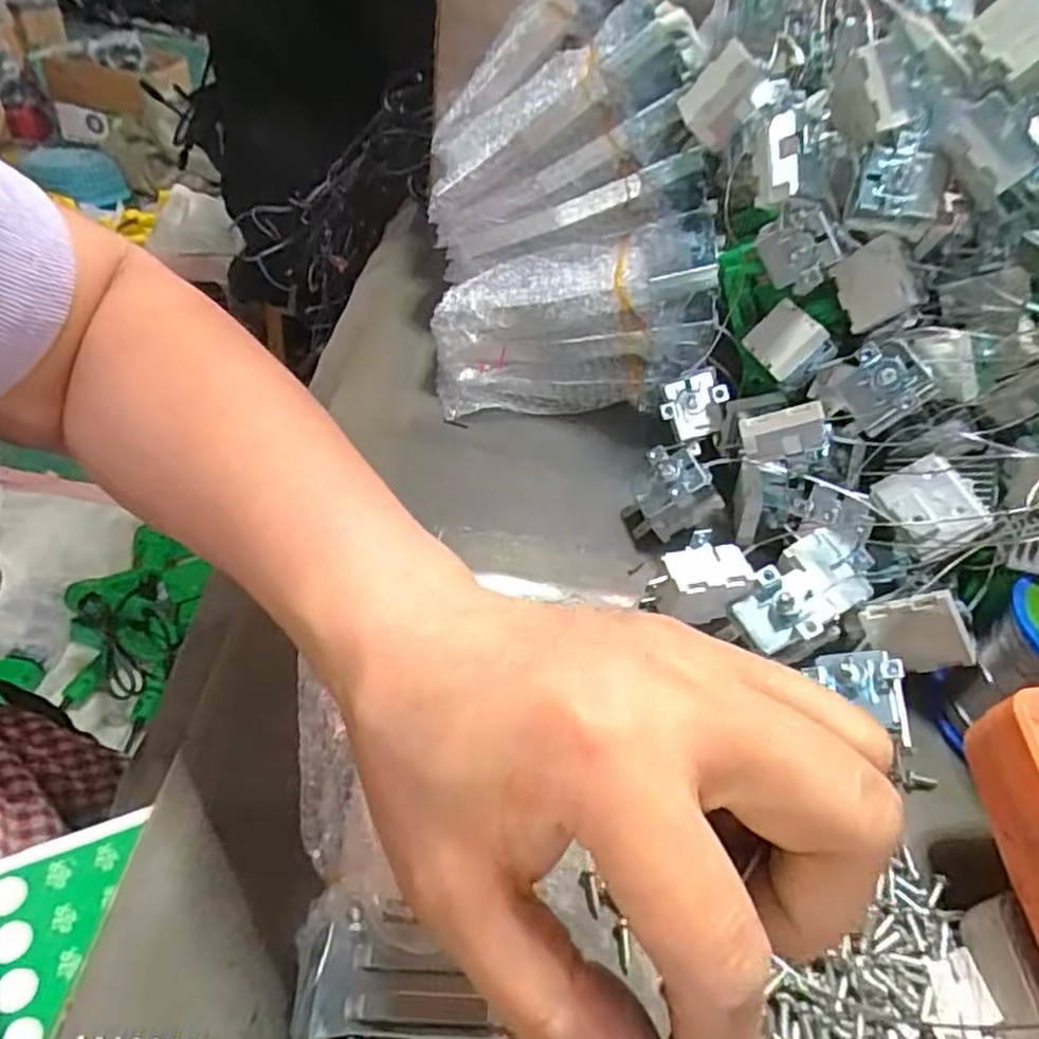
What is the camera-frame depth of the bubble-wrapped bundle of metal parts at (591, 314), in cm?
40.7
